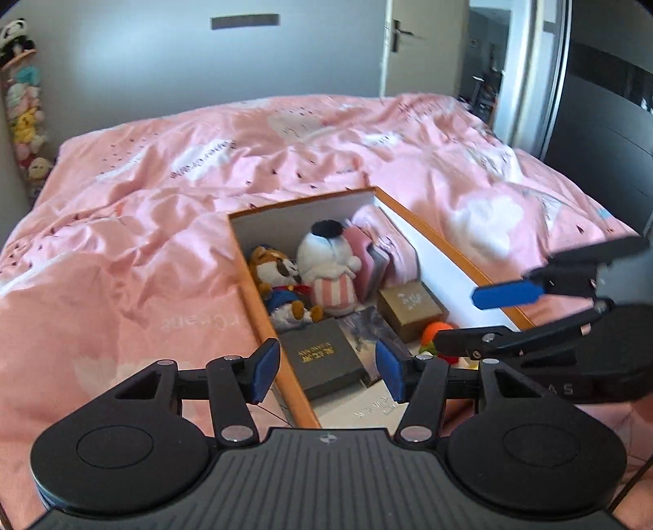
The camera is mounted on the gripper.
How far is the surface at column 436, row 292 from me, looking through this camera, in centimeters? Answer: 36.9 centimeters
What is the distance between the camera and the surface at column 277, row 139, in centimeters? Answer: 77.6 centimeters
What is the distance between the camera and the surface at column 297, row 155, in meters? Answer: 0.647 meters
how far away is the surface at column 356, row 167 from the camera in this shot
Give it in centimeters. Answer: 67.4 centimeters
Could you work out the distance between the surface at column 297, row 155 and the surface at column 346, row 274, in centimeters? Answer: 40.1 centimeters
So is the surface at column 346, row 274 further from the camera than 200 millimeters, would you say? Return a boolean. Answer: true
